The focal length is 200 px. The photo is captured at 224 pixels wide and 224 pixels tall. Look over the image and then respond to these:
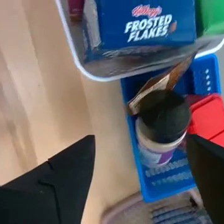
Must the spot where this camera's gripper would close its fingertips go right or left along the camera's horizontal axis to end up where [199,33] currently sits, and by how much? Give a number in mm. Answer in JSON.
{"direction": "right", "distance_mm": 45}

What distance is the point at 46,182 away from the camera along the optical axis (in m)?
0.061

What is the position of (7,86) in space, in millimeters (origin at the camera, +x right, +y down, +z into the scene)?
(-118, -29, 237)

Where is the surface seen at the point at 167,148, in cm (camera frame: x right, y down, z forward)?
(4.9, 3.2, 17.6)

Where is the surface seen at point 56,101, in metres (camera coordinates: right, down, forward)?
(-0.066, -0.013, 0.249)

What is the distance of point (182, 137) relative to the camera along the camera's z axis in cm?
16.7

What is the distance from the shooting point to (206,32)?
0.458ft

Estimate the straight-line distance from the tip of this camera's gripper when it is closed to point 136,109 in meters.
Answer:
0.067

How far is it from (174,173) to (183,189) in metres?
0.027

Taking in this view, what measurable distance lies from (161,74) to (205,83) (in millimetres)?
104

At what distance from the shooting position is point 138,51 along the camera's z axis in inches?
6.12

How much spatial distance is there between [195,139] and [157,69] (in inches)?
4.64

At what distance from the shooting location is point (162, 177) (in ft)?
0.837

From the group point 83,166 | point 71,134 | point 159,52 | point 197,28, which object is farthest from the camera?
point 71,134

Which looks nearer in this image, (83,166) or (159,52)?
(83,166)

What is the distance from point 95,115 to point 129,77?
77 mm

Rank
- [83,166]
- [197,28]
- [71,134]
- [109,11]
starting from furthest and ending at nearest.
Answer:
[71,134] > [197,28] > [109,11] > [83,166]

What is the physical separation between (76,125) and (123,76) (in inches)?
4.39

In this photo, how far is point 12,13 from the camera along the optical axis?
0.226 m

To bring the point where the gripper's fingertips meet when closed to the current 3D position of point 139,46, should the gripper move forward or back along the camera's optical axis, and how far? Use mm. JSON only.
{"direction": "forward", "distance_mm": 28}

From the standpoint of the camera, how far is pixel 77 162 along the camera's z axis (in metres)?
0.077

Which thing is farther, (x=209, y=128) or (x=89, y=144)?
(x=209, y=128)

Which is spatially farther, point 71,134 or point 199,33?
point 71,134

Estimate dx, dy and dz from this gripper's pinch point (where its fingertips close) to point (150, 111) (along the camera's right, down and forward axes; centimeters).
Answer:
(1.3, -1.8, 5.2)

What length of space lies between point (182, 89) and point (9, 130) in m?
0.222

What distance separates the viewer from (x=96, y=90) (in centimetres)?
25.5

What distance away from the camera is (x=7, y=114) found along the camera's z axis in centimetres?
24.2
